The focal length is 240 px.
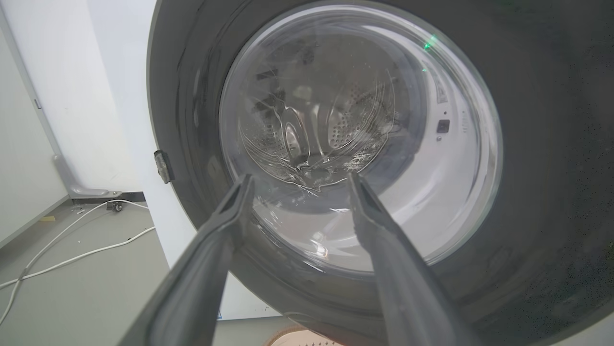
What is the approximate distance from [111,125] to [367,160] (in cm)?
98.7

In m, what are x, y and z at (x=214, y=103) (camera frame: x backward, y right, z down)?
(-0.324, -0.127, -0.084)

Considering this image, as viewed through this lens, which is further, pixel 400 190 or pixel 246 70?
pixel 400 190

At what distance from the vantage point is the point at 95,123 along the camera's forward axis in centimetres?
87.7

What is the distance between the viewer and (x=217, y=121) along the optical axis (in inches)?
13.24

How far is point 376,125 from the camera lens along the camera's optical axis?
1.321ft

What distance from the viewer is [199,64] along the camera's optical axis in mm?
287

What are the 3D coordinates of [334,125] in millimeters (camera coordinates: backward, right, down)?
(-404, 48, -67)

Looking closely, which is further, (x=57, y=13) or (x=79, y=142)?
(x=79, y=142)

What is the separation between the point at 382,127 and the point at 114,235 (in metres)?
1.006

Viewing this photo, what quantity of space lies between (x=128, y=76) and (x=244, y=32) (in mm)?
165

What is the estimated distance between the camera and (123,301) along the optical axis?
61.4cm

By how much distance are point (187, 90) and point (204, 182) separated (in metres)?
0.133

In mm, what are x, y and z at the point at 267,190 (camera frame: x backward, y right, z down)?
(-415, -68, 46)

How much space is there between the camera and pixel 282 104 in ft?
1.231

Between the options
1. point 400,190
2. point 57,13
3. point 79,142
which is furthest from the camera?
point 79,142

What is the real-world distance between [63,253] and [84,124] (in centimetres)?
47.5

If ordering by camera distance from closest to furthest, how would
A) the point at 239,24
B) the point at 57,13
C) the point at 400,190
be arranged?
1. the point at 239,24
2. the point at 400,190
3. the point at 57,13

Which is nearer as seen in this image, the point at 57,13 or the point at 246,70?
the point at 246,70

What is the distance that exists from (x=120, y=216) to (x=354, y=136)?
41.44 inches

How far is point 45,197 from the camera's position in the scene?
2.820ft

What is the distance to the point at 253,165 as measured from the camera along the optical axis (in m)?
0.399

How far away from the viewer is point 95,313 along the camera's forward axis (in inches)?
22.77
